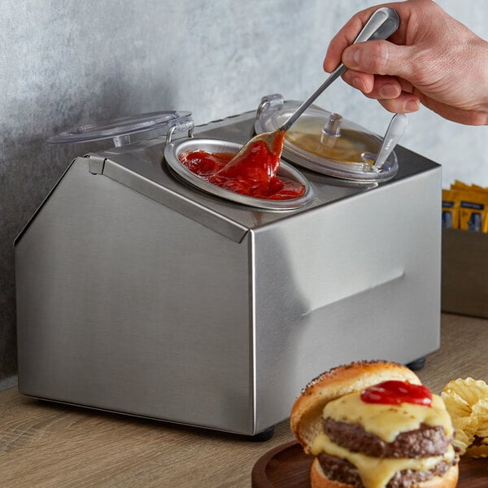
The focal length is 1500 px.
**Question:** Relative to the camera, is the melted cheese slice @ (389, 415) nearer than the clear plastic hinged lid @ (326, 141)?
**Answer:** yep

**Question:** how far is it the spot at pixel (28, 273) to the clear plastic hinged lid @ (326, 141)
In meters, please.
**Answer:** That's roughly 0.289 m.

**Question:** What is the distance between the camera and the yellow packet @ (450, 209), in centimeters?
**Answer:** Maybe 151.0 cm.

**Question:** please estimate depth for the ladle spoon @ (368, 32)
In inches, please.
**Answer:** Estimated at 48.9 in.

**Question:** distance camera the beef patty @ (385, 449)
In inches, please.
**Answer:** That's 37.7 in.

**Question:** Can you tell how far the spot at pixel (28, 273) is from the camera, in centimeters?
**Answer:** It's 122.7 cm away.

